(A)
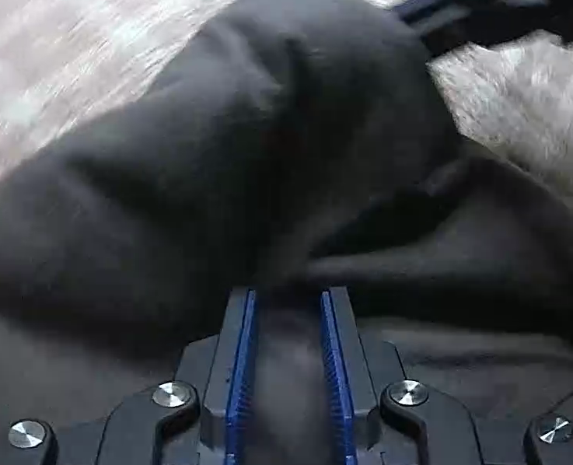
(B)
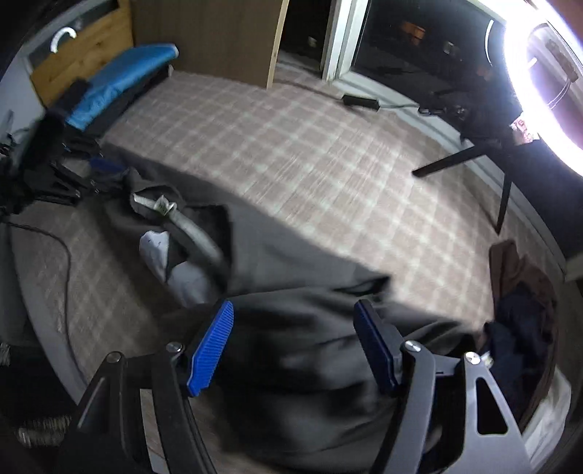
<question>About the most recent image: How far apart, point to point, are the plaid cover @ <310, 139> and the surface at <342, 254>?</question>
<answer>17.2 centimeters</answer>
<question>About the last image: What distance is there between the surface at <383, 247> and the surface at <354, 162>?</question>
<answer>12.4 centimeters</answer>
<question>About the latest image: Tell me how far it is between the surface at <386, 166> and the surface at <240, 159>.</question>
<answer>20.2 centimeters</answer>
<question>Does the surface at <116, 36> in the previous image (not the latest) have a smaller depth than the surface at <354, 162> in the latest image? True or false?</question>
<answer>True</answer>
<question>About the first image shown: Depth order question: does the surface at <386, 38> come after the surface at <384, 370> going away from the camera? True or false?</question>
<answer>True</answer>
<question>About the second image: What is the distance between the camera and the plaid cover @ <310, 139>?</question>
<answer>29.3 centimeters</answer>
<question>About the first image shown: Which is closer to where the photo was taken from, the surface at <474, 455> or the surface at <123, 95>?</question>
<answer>The surface at <474, 455></answer>
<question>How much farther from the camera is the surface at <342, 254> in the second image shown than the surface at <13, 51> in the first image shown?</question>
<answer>7.3 centimeters</answer>
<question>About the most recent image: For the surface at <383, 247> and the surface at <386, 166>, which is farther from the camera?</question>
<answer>The surface at <386, 166></answer>
